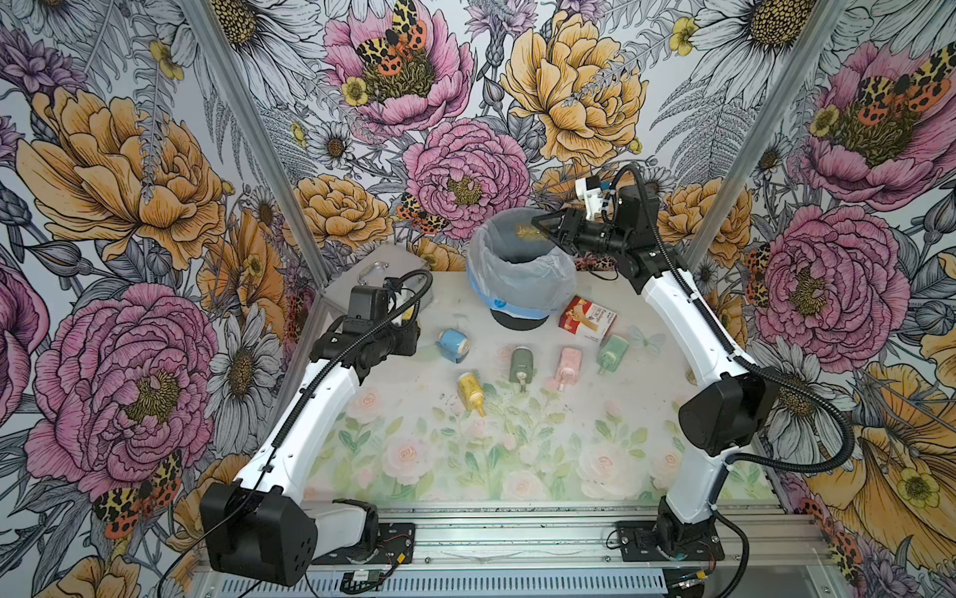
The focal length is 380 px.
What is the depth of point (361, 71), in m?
0.82
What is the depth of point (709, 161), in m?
0.98
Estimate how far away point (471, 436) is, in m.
0.90
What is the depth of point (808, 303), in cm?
79.6
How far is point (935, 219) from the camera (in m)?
0.57
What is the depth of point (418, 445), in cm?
88.5
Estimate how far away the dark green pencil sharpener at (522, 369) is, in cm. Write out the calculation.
Opposite edges: (522, 346), (522, 392)
Real size ≈ 11.6 cm
Apparent size = 392 - 346 = 46 px
Distance = focal length × real size / apparent size = 380 × 11.6 / 46 = 95.8 cm
